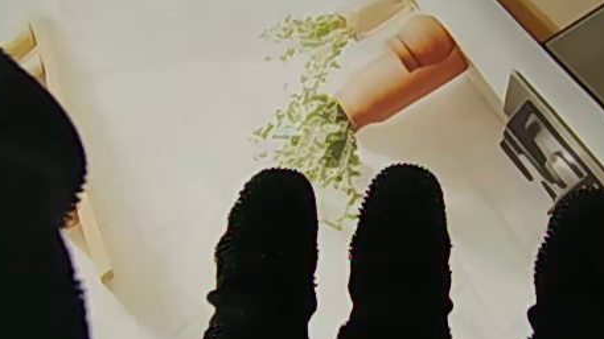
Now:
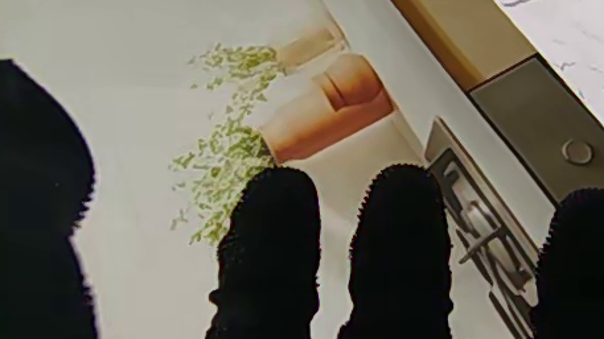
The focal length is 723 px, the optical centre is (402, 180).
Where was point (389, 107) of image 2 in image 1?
[463, 64]
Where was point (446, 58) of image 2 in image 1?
[518, 11]
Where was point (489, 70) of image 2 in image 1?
[565, 19]
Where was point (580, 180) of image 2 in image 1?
out of view
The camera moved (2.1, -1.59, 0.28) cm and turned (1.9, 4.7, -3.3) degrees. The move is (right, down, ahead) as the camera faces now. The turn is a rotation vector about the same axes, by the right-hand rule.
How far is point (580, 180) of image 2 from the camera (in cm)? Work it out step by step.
In image 1: out of view, so can't triangulate
Estimated depth ≈ 61.3 cm
